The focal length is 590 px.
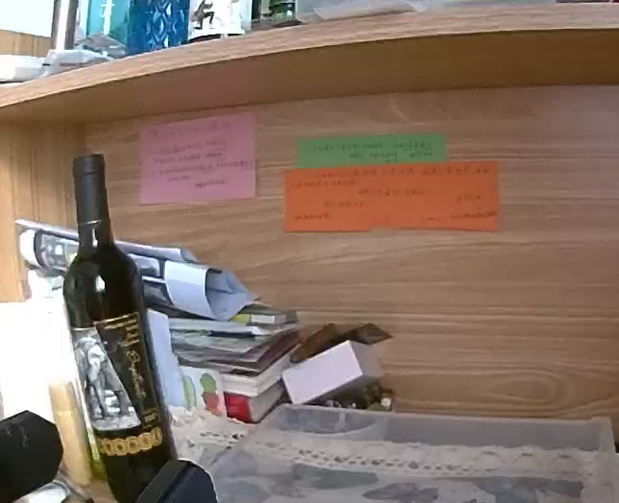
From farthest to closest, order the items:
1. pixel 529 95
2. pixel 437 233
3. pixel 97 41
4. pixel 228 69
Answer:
pixel 437 233 → pixel 529 95 → pixel 97 41 → pixel 228 69

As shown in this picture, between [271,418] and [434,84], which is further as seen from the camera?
[434,84]

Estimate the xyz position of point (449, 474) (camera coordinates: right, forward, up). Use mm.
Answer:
(111, 456, -185)

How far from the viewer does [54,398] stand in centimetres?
50.7

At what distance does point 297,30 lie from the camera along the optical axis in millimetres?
328

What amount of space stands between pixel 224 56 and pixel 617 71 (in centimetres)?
28.3

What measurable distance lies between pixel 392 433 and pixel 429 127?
268 millimetres

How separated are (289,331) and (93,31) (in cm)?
34.0

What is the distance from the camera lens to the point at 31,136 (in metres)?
0.582

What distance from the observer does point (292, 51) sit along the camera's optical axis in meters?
0.341

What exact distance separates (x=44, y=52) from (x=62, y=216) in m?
0.181

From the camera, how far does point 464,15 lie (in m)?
0.292

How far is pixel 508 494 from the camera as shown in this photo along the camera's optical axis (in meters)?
0.412

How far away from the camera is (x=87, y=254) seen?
46.1 cm

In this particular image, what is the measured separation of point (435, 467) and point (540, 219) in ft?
0.774

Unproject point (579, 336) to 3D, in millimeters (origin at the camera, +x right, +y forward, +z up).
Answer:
(241, 490, -75)

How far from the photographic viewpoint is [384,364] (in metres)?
0.564

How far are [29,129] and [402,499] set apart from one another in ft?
1.691

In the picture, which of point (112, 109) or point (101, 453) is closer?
point (101, 453)

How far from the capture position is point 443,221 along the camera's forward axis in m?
0.525

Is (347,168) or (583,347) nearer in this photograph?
(583,347)

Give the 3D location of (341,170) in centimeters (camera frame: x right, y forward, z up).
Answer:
(2.8, 55.5, 7.6)

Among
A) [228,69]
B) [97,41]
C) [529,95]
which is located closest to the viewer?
[228,69]
